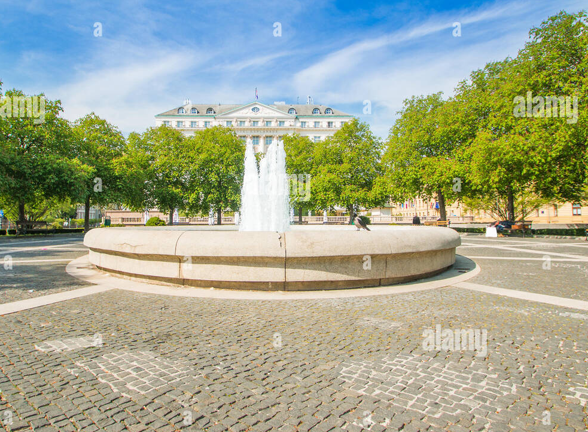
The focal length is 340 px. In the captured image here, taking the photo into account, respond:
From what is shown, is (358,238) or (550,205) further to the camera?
(550,205)

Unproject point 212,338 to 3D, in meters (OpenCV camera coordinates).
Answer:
(-1.03, 1.53, 4.26)

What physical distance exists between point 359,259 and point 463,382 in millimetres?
3973

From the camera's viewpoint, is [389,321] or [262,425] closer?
[262,425]

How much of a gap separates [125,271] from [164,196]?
95.4ft

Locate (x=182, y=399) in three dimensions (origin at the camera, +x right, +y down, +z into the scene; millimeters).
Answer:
(-927, 1520, 2812)

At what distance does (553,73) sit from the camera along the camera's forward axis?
2339 centimetres

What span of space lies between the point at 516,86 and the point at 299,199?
21612 millimetres

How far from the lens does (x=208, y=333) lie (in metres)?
4.45

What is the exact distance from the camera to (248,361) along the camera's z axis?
3.59 metres

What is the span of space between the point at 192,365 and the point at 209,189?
34.9 metres

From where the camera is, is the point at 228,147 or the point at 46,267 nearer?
the point at 46,267

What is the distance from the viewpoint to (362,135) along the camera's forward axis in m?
40.8

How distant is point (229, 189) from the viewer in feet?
123

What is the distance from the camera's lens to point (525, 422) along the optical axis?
2623 mm

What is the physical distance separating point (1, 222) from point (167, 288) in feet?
218

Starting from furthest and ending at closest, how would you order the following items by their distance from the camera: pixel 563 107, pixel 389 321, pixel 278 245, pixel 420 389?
pixel 563 107 → pixel 278 245 → pixel 389 321 → pixel 420 389

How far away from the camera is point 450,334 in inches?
178

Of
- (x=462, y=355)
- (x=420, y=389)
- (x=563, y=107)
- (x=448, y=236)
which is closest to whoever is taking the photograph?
(x=420, y=389)

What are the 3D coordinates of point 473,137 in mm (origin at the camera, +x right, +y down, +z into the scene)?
(15846, -6963, 31253)

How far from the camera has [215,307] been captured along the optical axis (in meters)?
5.72

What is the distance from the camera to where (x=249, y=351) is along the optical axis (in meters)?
3.87

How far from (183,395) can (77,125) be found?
3932 cm
